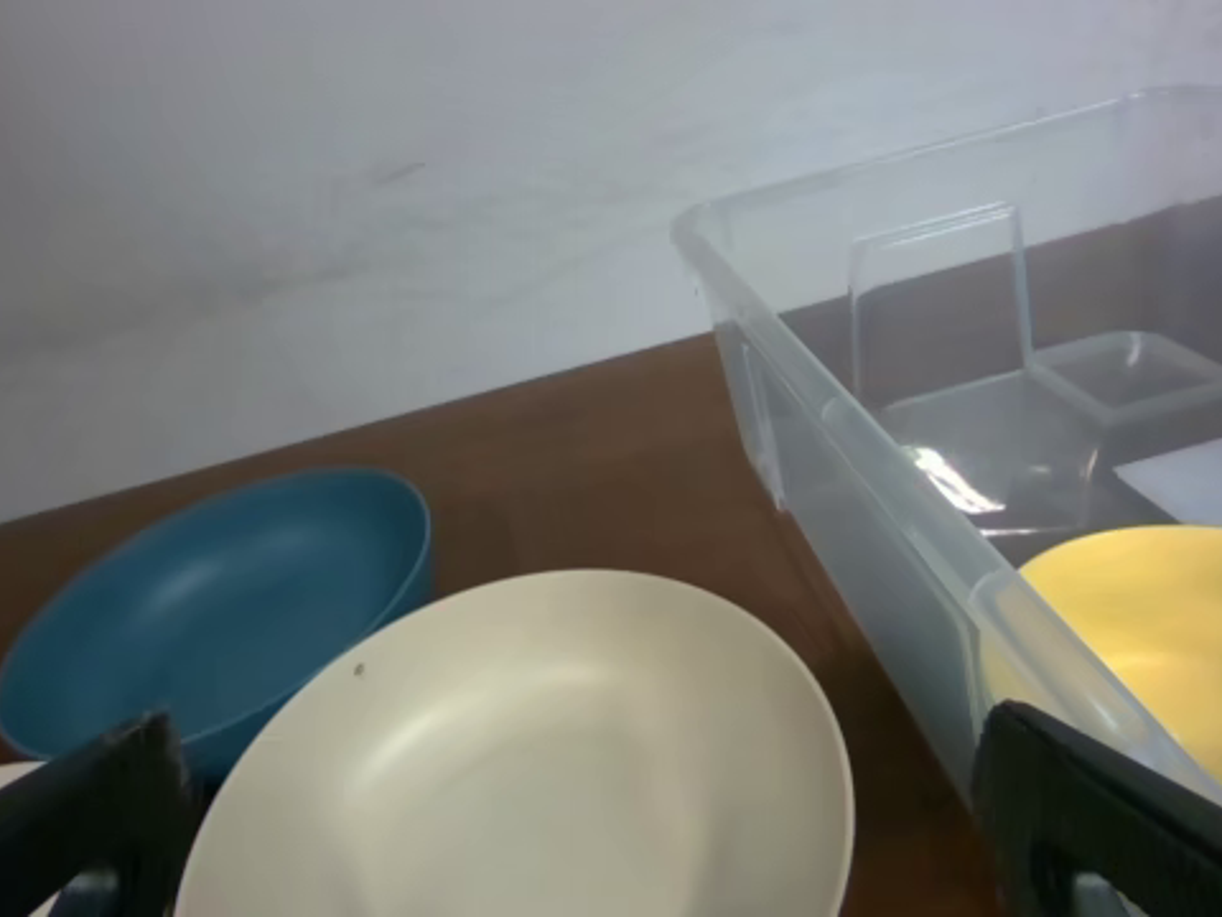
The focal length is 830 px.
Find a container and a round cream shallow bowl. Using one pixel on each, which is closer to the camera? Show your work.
Container: pixel (1060, 309), depth ≈ 46.5 cm
Round cream shallow bowl: pixel (563, 755), depth ≈ 31.3 cm
Depths: 31.3 < 46.5
Closer to the camera: round cream shallow bowl
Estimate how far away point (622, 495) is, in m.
0.46
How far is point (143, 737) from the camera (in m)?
0.09
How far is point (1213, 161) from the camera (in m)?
0.40
